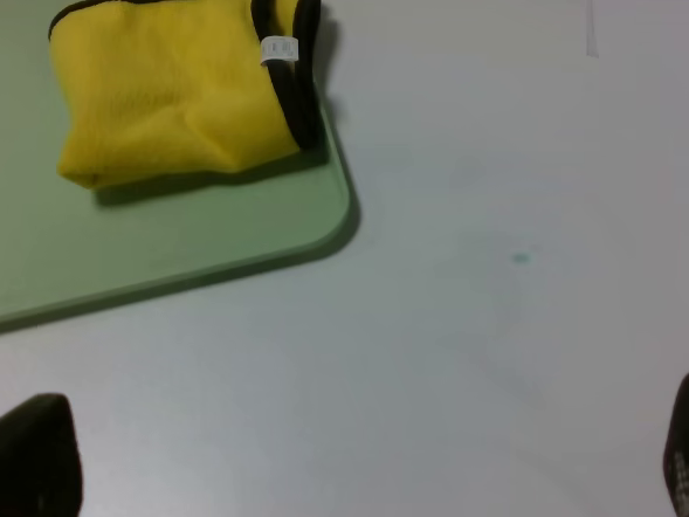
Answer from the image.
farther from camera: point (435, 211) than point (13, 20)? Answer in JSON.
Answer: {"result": false}
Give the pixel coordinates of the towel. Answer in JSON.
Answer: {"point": [174, 90]}
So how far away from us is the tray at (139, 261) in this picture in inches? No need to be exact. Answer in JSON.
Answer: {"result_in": 17}
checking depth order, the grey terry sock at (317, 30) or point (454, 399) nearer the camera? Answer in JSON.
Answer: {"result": null}
